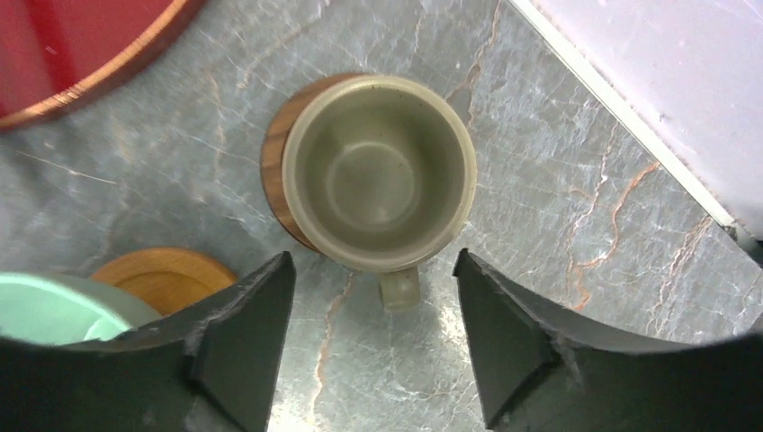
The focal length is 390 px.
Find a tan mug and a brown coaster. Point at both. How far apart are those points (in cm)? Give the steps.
Tan mug: pixel (380, 166), depth ≈ 17.7 cm
Brown coaster: pixel (170, 276), depth ≈ 18.1 cm
Difference in the image plane ≈ 11.1 cm
Depth difference = 18.1 − 17.7 = 0.4 cm
Distance = √(difference in the image plane² + depth difference²) = √(11.1² + 0.4²) = 11.1 cm
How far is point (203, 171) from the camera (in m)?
0.19
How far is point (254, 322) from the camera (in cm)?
10.0
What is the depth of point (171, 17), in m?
0.16
